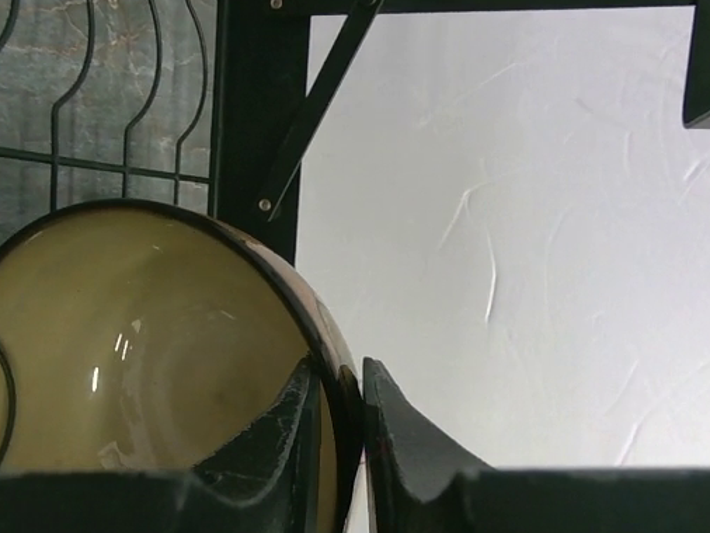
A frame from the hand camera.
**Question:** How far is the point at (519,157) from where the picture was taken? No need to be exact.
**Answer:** About 40 cm

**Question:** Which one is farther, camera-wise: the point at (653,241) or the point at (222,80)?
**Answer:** The point at (653,241)

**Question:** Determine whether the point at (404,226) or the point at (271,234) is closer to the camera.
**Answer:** The point at (271,234)

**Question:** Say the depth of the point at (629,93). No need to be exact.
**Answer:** About 38 cm

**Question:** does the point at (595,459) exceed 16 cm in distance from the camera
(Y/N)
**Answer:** Y

